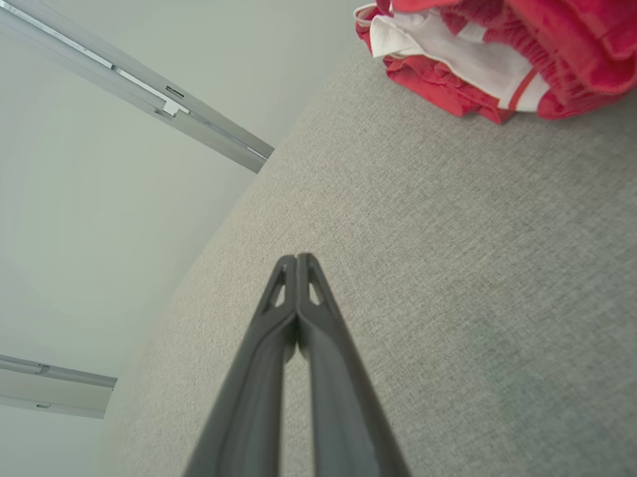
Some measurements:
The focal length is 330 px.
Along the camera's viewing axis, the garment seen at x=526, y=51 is 0.134 m out.
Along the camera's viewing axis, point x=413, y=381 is 0.152 m out.
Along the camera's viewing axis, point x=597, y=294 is 0.118 m out.
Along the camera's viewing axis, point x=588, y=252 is 0.124 m out.
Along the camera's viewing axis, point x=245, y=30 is 0.522 m out.
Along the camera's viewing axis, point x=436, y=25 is 0.184 m out.
